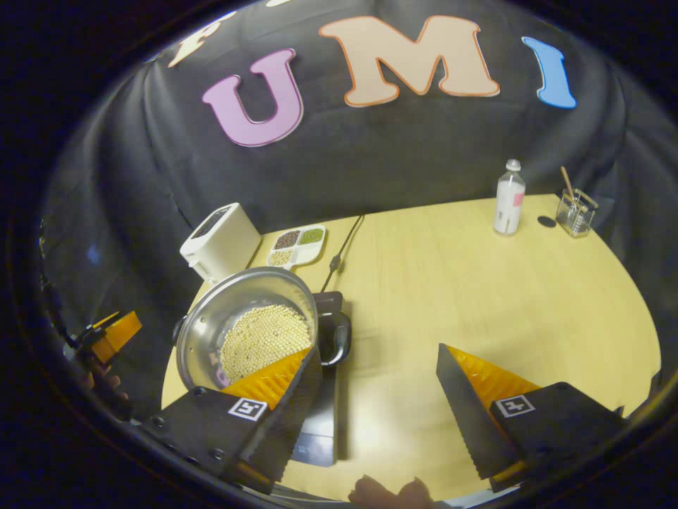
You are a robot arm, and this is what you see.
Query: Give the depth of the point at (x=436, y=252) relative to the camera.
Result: 44.9 cm
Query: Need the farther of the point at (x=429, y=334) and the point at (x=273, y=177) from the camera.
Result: The point at (x=273, y=177)
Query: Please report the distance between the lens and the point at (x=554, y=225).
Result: 37.4 cm
